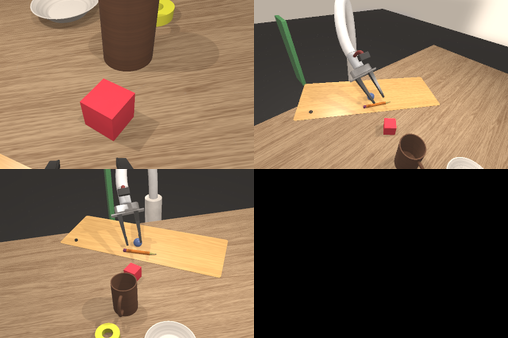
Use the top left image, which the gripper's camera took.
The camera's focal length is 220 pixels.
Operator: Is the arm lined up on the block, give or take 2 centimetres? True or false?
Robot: False
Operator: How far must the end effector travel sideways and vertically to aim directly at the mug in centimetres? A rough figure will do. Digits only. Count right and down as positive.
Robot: 5, -12
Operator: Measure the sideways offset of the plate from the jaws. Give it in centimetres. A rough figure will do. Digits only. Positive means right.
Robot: -4
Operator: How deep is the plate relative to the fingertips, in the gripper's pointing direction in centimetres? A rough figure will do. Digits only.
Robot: 38
